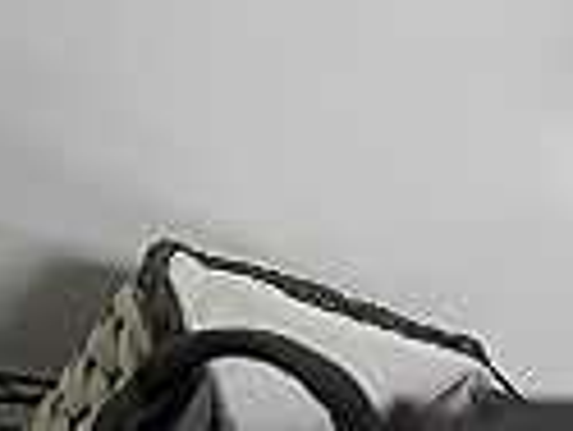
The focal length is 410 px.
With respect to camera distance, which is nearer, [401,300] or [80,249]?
[80,249]

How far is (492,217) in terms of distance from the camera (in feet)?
1.69

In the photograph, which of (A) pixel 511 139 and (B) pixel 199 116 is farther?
(A) pixel 511 139

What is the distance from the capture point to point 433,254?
19.72 inches

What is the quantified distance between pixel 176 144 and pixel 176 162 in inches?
0.59

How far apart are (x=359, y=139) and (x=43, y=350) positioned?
33.7 centimetres

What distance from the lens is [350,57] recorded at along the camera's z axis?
34.2 centimetres

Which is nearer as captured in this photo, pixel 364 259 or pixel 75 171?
pixel 75 171

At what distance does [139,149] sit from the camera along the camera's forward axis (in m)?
0.30

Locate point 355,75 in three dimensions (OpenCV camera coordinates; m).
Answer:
(0.057, -0.117, 0.351)

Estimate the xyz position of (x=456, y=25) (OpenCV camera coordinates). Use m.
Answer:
(0.147, -0.165, 0.370)

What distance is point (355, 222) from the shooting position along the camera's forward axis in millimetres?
425

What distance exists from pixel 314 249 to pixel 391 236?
0.10 m

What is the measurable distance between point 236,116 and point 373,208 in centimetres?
17.9

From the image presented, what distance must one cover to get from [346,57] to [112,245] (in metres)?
0.24

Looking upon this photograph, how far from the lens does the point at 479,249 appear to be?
0.53 m

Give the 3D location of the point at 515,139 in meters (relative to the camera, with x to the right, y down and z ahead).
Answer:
(0.251, -0.083, 0.469)

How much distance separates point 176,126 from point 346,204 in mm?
183

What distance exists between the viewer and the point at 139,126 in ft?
0.97

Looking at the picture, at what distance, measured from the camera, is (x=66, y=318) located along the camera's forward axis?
33.6 centimetres

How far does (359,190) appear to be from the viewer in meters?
0.41
